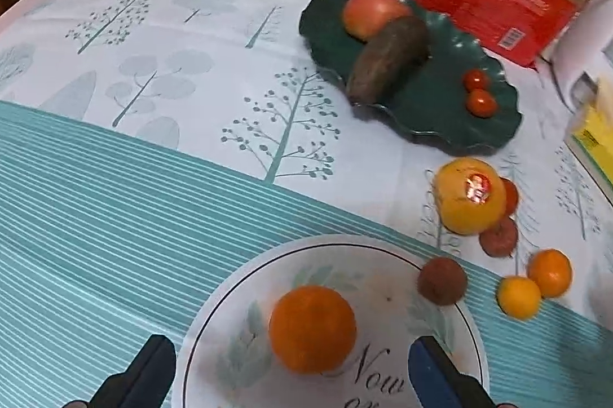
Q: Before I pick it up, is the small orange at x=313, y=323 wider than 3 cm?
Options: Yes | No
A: Yes
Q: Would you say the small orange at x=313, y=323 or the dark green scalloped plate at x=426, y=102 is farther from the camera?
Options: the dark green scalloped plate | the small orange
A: the dark green scalloped plate
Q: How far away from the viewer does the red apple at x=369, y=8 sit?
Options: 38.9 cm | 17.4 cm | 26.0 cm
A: 26.0 cm
